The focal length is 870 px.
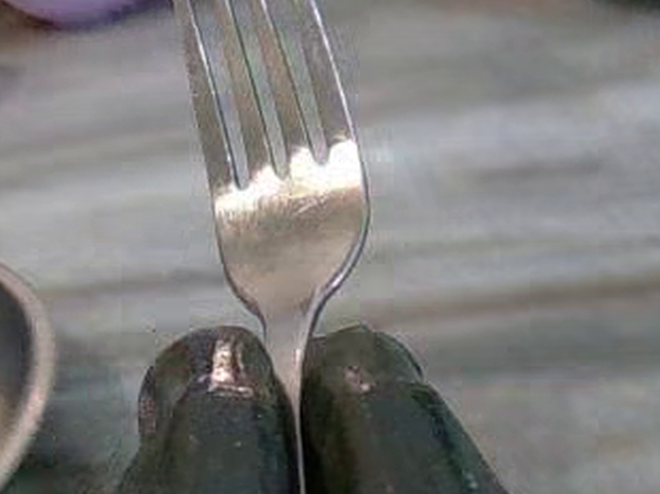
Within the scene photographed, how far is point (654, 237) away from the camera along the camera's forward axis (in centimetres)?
24.0

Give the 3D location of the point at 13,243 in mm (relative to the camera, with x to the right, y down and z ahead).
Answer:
(-106, -1, 281)

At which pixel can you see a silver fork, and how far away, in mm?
(273, 175), 123 mm

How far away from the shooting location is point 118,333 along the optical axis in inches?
8.87

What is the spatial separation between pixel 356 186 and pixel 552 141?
0.622 ft

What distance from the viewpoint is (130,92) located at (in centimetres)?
40.0

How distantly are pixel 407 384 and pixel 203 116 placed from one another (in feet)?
0.220

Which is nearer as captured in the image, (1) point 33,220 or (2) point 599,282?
(2) point 599,282

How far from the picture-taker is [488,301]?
0.224 m

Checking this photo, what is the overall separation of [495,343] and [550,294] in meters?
0.024

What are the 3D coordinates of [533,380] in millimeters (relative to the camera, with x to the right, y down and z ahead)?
(43, 29, 196)

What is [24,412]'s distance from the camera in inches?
6.22

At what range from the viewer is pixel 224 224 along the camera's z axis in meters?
0.121

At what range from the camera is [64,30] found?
50.6 cm

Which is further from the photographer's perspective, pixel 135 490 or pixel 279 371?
pixel 279 371

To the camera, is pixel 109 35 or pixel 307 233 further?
pixel 109 35

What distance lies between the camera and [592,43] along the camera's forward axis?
0.369 m
